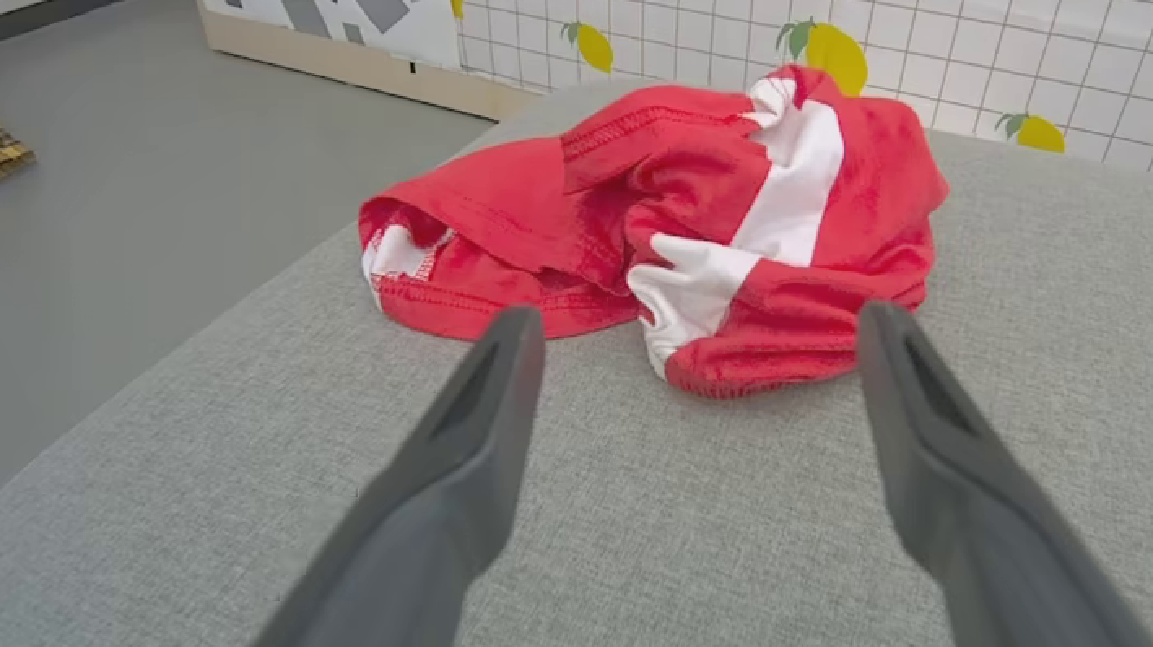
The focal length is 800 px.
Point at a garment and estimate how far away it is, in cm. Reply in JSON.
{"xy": [716, 218], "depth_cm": 27.3}
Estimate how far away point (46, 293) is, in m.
0.942
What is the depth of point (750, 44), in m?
1.031
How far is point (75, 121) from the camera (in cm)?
128.6
